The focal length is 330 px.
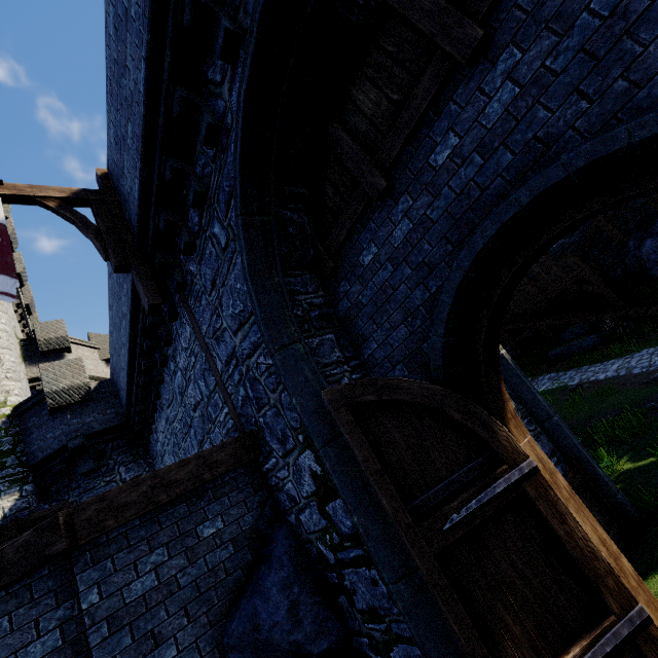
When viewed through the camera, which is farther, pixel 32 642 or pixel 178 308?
pixel 178 308

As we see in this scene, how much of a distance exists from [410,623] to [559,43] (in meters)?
4.82

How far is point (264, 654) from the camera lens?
12.8 feet

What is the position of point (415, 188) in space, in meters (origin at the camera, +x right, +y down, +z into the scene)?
(0.91, -1.47, 3.44)

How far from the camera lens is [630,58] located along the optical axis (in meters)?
2.13

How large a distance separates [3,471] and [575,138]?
1740cm

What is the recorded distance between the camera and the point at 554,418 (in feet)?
18.1

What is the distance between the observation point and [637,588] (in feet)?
9.41

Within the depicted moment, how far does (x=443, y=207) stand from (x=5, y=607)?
20.9ft

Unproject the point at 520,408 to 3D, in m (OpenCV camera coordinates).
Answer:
(3.29, 1.37, 5.65)

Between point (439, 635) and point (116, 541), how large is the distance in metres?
3.85

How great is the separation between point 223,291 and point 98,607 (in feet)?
13.6

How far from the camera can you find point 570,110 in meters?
2.40

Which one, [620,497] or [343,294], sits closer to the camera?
[343,294]

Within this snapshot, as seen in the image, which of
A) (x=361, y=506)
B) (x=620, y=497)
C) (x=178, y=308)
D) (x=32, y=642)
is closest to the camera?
(x=361, y=506)

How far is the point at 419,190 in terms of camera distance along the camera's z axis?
11.2 feet

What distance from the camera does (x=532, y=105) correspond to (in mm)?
2566

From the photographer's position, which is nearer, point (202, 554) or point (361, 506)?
point (361, 506)

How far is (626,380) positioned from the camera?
11.1 metres

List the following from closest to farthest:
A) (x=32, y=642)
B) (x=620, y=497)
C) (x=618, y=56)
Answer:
(x=618, y=56), (x=32, y=642), (x=620, y=497)

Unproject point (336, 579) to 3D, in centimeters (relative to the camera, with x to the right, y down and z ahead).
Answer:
(10, 320, 420)

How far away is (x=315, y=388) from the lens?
3.66 m

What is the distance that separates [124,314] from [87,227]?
116 inches
